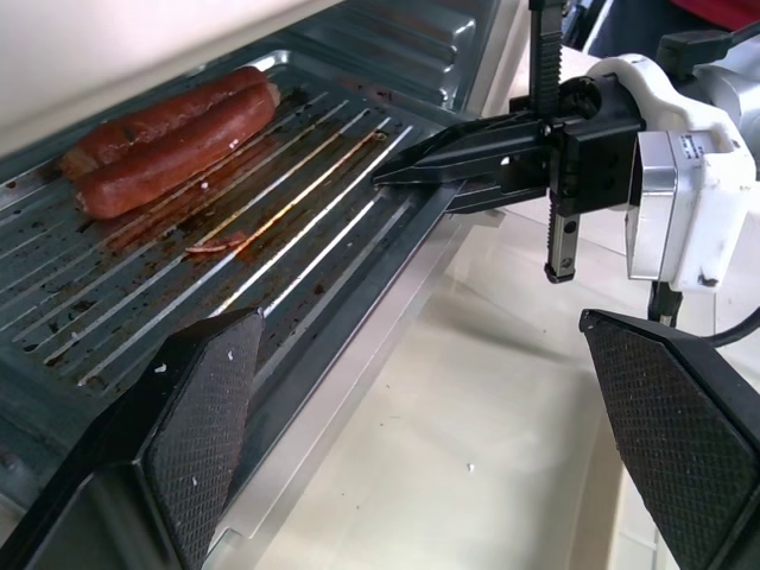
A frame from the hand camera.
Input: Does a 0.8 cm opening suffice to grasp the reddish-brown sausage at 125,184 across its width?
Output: No
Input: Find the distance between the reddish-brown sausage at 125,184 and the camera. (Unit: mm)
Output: About 172 mm
